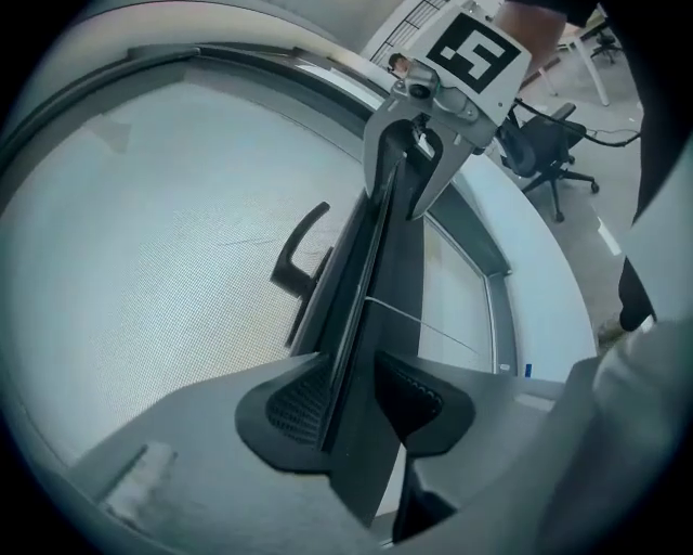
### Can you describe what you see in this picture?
Through a round fisheye view, I see my gripper's jaws around a long dark strip beside a pale panel with a handle, with another gripper bearing a square marker at the far end and part of an office behind it.

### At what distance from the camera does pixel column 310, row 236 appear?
8.6in

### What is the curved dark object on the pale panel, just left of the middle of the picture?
It is a handle.

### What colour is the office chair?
The office chair is black.

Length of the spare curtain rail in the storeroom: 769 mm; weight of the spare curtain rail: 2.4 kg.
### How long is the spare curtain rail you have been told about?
The spare curtain rail is 769 mm long.

